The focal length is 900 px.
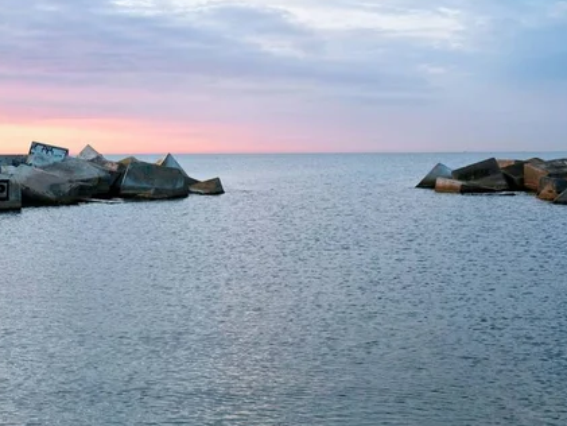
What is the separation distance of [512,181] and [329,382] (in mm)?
43499

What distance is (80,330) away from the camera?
14.1 metres

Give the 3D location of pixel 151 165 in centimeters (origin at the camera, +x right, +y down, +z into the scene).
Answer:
(-687, -250, 4715)

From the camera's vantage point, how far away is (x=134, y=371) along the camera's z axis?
37.8ft

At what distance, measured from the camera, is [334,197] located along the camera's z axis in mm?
58428

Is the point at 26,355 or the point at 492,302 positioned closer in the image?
the point at 26,355

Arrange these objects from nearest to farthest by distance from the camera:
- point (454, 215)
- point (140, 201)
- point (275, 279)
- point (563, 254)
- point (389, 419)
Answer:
point (389, 419) < point (275, 279) < point (563, 254) < point (454, 215) < point (140, 201)

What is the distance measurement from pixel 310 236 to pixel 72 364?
1972cm

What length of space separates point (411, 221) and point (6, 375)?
26686mm

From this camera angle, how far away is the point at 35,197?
134 feet

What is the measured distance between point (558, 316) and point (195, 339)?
6.31 metres

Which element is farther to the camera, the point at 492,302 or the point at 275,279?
the point at 275,279

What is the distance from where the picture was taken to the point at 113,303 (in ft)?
55.2

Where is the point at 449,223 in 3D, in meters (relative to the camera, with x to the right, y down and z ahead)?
(6.53, 0.40, 35.10)

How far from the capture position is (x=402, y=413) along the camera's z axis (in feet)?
31.4

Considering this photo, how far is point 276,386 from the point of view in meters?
10.8

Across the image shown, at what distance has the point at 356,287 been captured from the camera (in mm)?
18947

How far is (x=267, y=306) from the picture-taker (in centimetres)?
1663

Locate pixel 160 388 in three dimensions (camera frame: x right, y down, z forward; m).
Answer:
(-1.44, 2.07, 10.69)

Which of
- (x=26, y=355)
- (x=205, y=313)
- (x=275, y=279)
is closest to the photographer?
(x=26, y=355)

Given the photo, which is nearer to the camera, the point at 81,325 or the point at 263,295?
the point at 81,325

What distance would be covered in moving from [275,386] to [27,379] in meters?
3.02

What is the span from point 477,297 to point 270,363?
6805 millimetres
